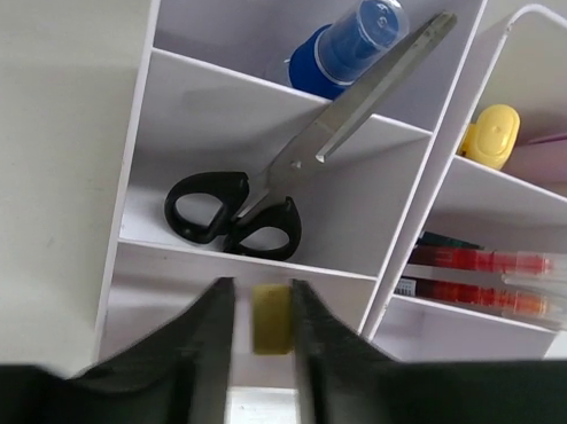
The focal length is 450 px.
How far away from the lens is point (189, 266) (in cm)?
14.7

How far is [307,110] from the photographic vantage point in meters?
0.141

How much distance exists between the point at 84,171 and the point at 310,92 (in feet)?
0.412

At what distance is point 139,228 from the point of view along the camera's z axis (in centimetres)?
21.9

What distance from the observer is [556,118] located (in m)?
0.197

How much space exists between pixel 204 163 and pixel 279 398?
0.134 m

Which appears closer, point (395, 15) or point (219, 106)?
point (395, 15)

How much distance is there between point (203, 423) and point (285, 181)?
100mm

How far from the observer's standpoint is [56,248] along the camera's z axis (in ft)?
0.678

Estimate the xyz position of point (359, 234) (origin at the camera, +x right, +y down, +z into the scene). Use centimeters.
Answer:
(3.0, 0.9, 17.6)

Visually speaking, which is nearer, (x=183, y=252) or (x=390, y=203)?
(x=183, y=252)

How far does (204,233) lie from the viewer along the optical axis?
215 millimetres

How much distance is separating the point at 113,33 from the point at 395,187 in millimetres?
161

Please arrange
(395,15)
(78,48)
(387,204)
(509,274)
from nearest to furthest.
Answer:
(395,15) < (387,204) < (509,274) < (78,48)

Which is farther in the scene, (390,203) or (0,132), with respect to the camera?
(0,132)

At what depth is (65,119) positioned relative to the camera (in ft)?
0.702

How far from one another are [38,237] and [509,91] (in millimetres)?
214

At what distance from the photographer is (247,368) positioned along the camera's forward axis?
0.170 m

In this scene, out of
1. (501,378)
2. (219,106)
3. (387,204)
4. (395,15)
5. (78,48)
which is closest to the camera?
(501,378)

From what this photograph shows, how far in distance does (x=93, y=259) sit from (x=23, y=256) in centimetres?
3.0

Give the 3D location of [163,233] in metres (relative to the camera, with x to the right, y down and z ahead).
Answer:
(-0.060, 0.011, 0.223)

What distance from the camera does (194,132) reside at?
0.546 feet

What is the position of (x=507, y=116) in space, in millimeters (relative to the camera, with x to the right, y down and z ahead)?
(79, -33, 159)
